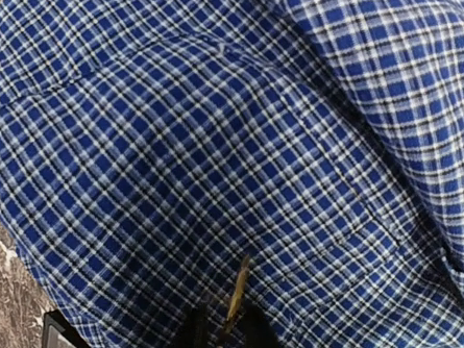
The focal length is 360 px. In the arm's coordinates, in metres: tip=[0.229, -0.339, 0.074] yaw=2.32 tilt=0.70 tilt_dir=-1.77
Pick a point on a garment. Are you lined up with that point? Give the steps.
Garment: at (293, 77)
Where the gripper would land, going straight down: (225, 320)
Offset right in the image ≈ 0.019 m
Offset up in the image ≈ 0.073 m
Image right, in the arm's axes = (cos(yaw), sin(yaw)) = (cos(2.32), sin(2.32)) = (-0.681, 0.732)
Image up, in the arm's axes = (-sin(yaw), cos(yaw)) = (-0.732, -0.681)
Move = offset right × image right + offset up × image up = 0.019 × (-0.681, 0.732) + 0.073 × (-0.732, -0.681) = (-0.066, -0.036) m
Goal = tip + move = (0.229, -0.339) + (-0.066, -0.036) = (0.163, -0.375) m
Length of the move = √((-0.066)² + (-0.036)²) = 0.075 m
Lined up (within 0.02 m)? 0.075 ≥ 0.02, so no
